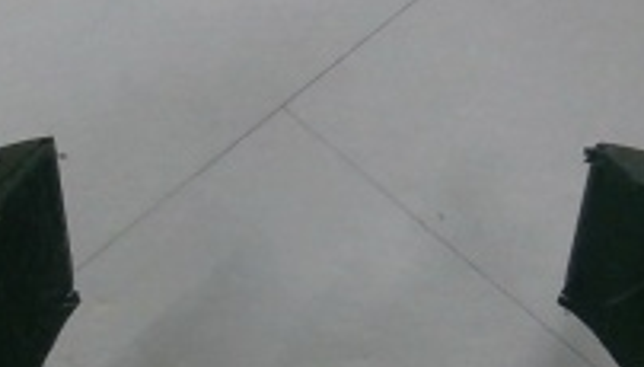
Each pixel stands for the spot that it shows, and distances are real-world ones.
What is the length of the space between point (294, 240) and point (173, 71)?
0.050 metres

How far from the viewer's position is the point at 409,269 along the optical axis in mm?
129

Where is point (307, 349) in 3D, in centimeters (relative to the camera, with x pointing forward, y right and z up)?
(12.1, -0.3, -3.0)

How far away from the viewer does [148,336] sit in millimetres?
122

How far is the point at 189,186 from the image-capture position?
13.8cm

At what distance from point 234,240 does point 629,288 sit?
0.227 ft

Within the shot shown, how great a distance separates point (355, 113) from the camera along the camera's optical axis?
5.81 inches

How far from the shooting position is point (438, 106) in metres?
0.148

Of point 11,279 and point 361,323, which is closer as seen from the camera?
point 11,279

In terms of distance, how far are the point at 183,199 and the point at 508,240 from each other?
63mm

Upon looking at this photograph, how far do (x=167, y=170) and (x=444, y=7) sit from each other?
0.239 ft

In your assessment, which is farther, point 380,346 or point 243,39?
point 243,39

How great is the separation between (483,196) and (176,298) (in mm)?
62

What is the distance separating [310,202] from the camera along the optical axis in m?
0.137

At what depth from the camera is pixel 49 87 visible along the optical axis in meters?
0.151

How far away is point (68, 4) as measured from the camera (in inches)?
6.44

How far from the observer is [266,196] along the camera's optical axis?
0.137 meters

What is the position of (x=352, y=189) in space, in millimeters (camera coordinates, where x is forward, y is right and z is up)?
(138, 6, -2)

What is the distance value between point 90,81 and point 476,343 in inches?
3.85

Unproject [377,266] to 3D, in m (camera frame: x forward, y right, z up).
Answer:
(0.130, 0.010, -0.016)

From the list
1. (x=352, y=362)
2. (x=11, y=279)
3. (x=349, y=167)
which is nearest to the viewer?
(x=11, y=279)

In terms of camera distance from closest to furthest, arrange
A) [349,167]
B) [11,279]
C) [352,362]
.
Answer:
[11,279], [352,362], [349,167]

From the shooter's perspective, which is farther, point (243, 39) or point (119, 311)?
point (243, 39)
